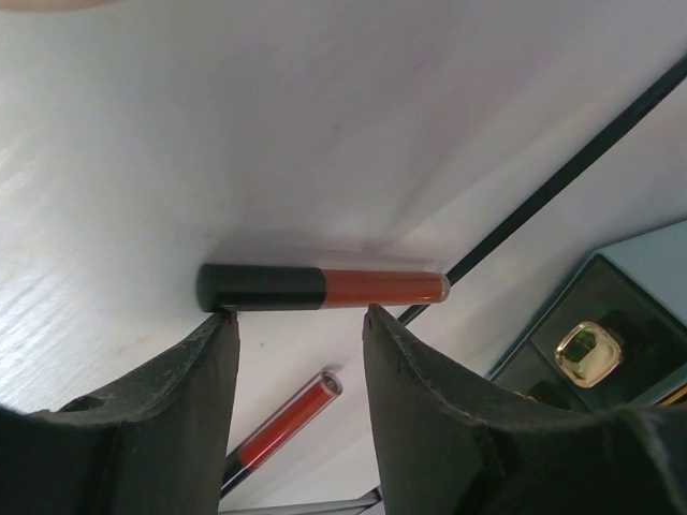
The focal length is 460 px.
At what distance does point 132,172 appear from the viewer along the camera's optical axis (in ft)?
0.313

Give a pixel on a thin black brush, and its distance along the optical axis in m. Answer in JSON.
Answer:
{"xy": [588, 156], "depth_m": 0.181}

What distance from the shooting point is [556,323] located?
28.5 centimetres

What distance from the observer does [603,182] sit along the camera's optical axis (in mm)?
212

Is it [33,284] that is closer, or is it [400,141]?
[33,284]

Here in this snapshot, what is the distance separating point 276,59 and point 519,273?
18.6 cm

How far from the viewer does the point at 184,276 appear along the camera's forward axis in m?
0.125

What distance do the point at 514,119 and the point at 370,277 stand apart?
6.8 cm

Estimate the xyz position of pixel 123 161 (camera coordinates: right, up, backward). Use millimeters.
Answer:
(-46, 20, -92)

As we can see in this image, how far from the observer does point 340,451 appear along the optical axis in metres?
0.330

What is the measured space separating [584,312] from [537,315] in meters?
0.044

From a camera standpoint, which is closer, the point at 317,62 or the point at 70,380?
the point at 317,62

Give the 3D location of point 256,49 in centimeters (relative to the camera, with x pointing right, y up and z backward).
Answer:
(-1.7, 4.1, -9.0)

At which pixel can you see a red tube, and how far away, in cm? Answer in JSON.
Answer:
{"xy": [324, 285], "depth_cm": 14.9}

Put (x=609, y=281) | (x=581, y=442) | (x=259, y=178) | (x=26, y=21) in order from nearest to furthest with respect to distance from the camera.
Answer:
(x=581, y=442) → (x=26, y=21) → (x=259, y=178) → (x=609, y=281)

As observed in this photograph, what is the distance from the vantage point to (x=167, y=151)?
96mm

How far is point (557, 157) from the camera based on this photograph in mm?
177

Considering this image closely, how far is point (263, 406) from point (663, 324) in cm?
19.5

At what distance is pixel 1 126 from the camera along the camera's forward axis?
0.076 metres
